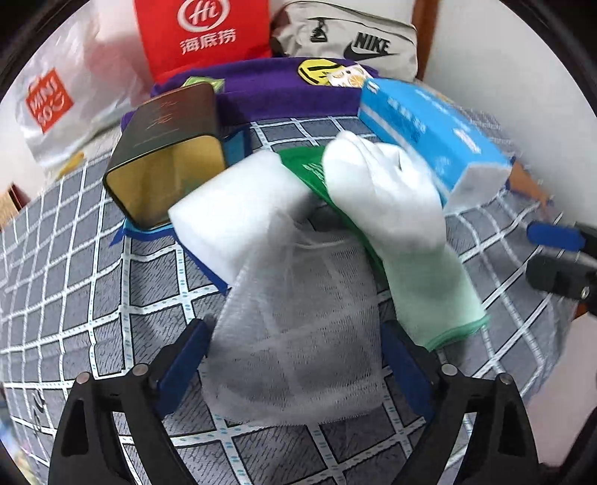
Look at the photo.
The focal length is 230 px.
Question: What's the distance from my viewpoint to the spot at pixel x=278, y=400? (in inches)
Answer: about 3.8 inches

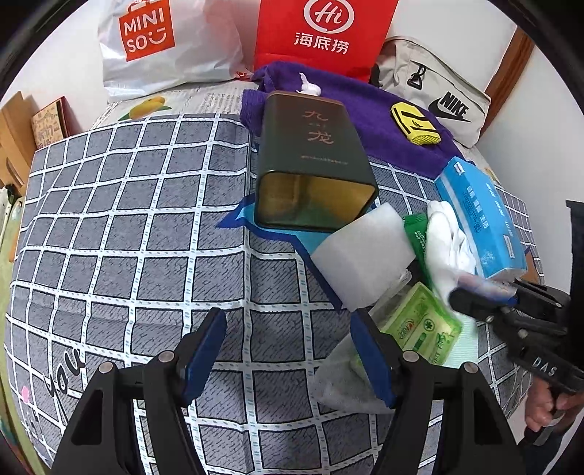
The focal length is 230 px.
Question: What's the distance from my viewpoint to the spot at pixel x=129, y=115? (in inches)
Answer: about 8.7 inches

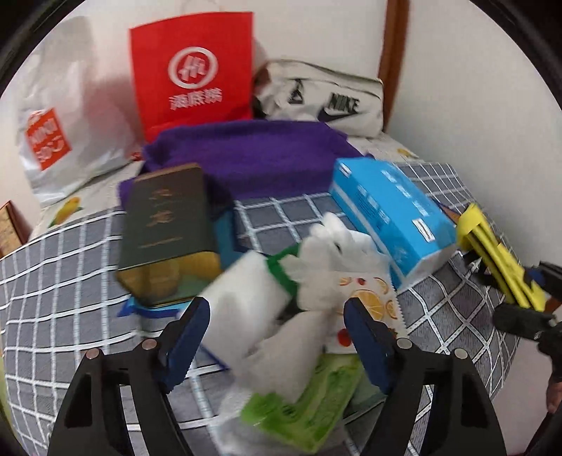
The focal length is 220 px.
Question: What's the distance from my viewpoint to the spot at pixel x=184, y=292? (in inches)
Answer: about 6.3 inches

